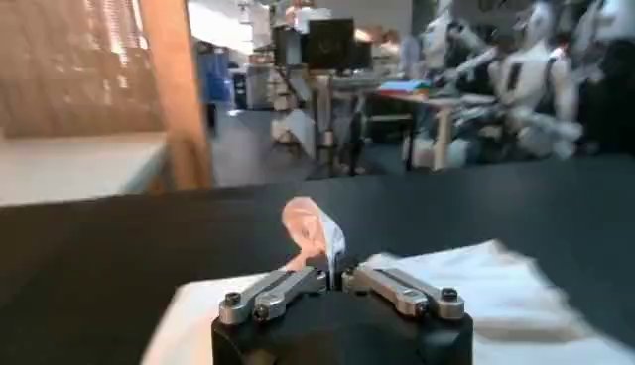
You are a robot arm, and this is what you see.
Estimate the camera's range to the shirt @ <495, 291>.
Approximately 32.9 centimeters.

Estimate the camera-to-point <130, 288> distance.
Approximately 37.0 centimeters.

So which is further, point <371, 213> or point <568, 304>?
Point <371, 213>.

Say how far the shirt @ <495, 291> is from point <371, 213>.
Approximately 23.1 centimeters.

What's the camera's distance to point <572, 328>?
Approximately 28.6 centimeters.

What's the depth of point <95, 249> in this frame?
Approximately 44.3 centimeters.

